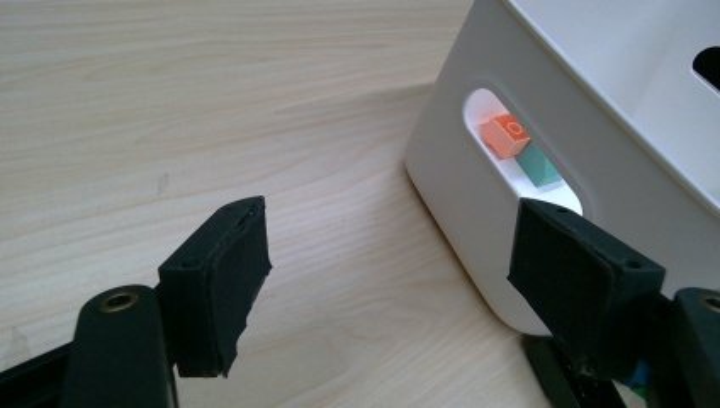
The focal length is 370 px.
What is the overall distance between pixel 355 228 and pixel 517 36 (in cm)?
14.8

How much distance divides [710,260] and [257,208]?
14.8cm

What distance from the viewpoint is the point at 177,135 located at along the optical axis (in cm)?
25.9

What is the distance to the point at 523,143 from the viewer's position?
0.995 ft

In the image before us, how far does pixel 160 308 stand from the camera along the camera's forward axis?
65 mm

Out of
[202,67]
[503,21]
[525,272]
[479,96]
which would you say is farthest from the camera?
[202,67]

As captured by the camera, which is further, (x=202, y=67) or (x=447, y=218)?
(x=202, y=67)

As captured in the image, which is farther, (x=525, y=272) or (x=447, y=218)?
(x=447, y=218)

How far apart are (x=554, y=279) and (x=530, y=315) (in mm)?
148

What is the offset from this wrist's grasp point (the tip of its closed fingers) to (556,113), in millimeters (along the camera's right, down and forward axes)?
(73, -46, 40)

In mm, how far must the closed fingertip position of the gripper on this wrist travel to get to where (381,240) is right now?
141

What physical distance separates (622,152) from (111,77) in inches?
12.66

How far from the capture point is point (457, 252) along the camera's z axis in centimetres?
24.7

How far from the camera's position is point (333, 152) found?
284 mm

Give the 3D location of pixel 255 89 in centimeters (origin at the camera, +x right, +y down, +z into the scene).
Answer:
(-8.5, -9.3, 30.0)

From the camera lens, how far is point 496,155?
0.312 meters

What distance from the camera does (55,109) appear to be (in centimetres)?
24.6

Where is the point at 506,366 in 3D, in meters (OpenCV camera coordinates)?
(0.091, 0.101, 0.228)

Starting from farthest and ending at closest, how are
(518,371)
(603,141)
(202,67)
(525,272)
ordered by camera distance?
(202,67)
(518,371)
(603,141)
(525,272)

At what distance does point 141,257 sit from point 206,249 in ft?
0.551

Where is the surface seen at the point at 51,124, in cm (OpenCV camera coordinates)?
(-20.2, -5.2, 24.0)

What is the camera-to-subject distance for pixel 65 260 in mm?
199

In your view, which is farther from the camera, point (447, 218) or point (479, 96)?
point (447, 218)

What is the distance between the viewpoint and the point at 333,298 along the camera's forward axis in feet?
0.736

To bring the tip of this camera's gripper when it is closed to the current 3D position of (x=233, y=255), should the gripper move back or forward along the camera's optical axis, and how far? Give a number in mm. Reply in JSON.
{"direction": "back", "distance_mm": 37}

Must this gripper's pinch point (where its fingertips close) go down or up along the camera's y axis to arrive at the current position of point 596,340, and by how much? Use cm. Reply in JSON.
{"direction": "down", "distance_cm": 1.9}

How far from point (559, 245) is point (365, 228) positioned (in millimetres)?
179
